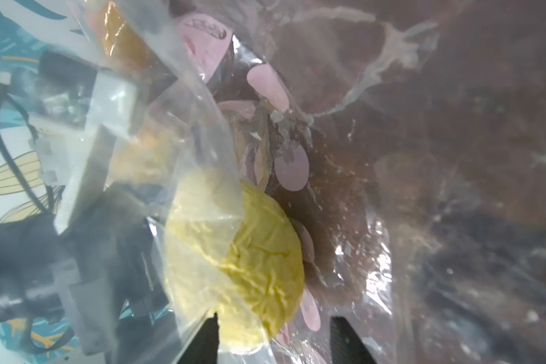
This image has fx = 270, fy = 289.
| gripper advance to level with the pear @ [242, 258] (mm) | 38 |
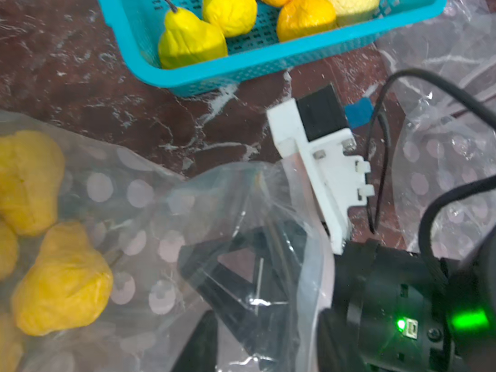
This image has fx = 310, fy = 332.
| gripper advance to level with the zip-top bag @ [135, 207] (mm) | 188 |
